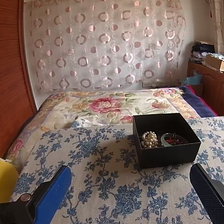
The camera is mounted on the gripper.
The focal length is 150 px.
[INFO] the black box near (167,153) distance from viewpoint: 26 cm
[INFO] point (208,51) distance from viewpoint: 171 cm
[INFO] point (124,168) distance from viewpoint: 29 cm
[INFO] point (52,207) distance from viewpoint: 7 cm
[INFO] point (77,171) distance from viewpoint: 29 cm
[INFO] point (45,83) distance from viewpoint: 209 cm
